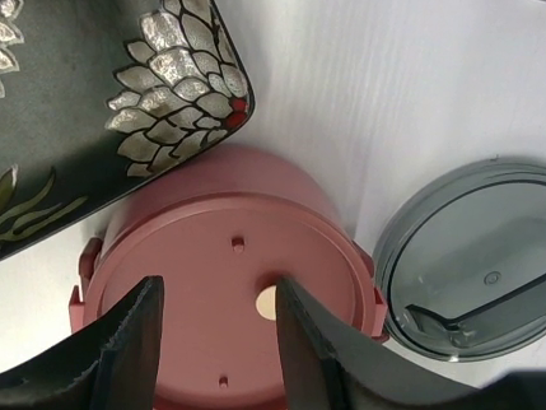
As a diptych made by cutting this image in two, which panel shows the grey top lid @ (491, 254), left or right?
right
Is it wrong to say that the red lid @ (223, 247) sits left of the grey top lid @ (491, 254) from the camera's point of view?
no
